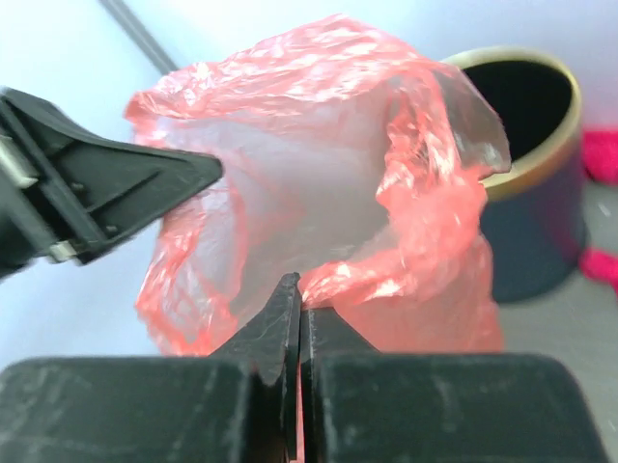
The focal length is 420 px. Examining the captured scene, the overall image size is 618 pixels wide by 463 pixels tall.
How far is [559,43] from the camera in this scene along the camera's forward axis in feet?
1.903

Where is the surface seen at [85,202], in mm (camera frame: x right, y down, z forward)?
(-124, -16, 231)

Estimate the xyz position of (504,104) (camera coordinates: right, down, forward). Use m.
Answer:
(0.250, -0.162, 0.532)

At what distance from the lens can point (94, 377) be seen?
33 millimetres

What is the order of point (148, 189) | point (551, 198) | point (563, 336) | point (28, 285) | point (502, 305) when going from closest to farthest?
point (148, 189) < point (551, 198) < point (563, 336) < point (502, 305) < point (28, 285)

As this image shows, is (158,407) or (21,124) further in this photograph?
(21,124)

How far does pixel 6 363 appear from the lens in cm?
68.1

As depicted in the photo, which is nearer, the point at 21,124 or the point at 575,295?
the point at 21,124

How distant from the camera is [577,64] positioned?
23.42 inches

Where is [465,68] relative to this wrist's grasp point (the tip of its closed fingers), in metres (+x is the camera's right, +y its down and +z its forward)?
(0.198, -0.222, 0.369)

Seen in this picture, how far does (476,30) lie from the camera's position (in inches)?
23.87

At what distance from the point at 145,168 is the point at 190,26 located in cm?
67.0

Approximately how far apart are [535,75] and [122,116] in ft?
2.385

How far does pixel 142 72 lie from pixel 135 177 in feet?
2.422

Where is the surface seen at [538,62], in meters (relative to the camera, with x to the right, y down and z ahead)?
(0.253, -0.187, 0.459)

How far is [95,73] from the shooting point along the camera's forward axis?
2.574ft

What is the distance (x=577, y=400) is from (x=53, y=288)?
0.859 meters

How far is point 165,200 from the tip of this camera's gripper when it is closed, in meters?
0.128

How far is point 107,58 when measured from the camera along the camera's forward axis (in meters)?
0.802

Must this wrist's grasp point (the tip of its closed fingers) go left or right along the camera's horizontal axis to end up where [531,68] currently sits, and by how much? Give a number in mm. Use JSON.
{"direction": "right", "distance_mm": 255}

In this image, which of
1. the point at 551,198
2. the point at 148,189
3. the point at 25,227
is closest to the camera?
the point at 25,227

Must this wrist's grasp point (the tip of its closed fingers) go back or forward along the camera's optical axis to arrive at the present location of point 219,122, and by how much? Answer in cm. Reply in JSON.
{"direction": "forward", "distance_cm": 8.0}

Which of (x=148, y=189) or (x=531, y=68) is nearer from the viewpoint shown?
(x=148, y=189)

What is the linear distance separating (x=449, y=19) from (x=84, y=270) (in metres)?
0.757

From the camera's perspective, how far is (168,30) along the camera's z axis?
81.9 centimetres

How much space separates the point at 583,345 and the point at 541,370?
0.599 m

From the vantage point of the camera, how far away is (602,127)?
0.656 metres
